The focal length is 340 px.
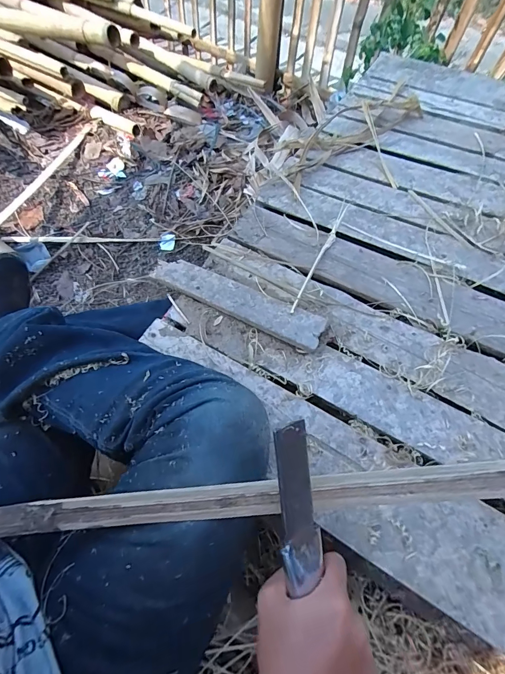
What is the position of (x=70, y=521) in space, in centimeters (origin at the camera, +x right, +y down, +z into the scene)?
(-17.8, 17.7, 34.7)

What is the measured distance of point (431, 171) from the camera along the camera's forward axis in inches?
26.28

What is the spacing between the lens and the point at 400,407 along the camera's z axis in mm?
467

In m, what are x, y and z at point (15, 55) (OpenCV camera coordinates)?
(-0.889, -1.058, 1.141)

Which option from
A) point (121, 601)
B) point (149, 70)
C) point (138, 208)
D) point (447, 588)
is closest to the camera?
point (121, 601)

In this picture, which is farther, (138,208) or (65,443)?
(138,208)

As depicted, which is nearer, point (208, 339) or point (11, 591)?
point (11, 591)

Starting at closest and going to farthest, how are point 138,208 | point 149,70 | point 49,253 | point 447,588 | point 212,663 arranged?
point 447,588 → point 212,663 → point 49,253 → point 138,208 → point 149,70

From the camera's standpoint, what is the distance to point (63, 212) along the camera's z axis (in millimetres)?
1041

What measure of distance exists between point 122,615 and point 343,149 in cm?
80.5

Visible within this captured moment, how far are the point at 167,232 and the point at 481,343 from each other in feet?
2.76

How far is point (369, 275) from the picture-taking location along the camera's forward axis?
0.56 m

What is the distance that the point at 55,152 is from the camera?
3.739ft

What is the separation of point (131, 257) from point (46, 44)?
1076mm

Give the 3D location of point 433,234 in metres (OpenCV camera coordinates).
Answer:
(0.317, -0.183, 0.589)

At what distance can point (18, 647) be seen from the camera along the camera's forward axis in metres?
0.30

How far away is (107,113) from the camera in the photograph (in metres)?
1.18

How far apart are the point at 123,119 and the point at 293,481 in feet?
4.60

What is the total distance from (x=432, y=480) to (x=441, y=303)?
0.32 m

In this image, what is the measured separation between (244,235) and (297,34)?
1.14 meters

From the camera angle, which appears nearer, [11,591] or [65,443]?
[11,591]

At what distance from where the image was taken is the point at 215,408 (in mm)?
340

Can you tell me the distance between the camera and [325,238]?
0.59m
